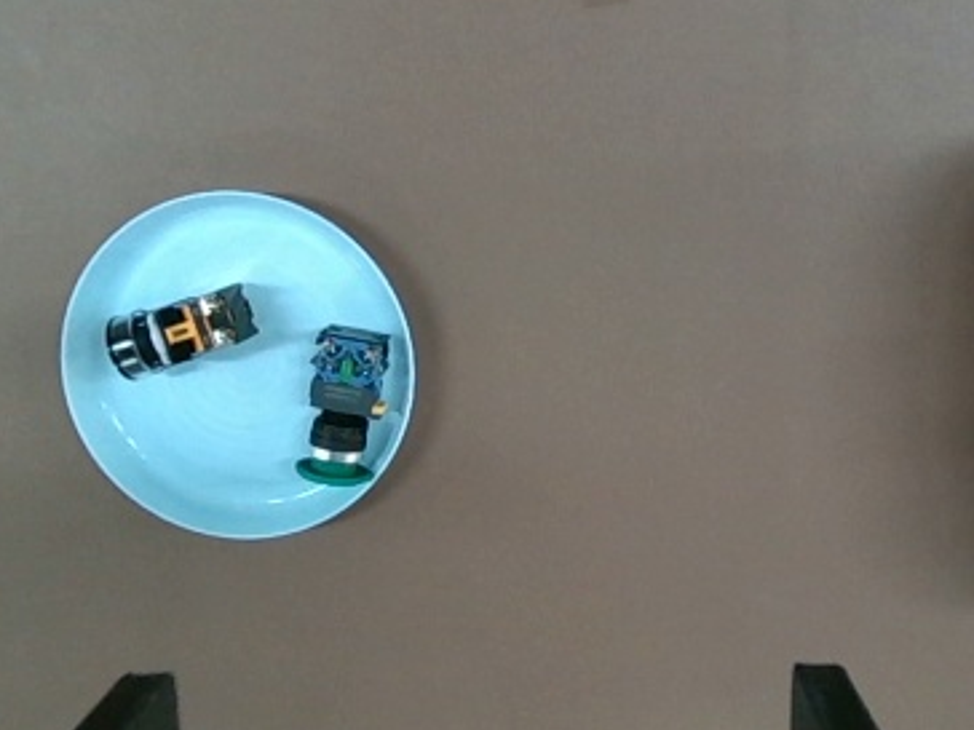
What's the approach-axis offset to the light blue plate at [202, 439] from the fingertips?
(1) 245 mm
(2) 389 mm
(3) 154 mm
2
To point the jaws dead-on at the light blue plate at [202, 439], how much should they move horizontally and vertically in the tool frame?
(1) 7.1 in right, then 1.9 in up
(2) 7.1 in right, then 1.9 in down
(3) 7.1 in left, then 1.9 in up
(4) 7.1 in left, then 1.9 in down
4
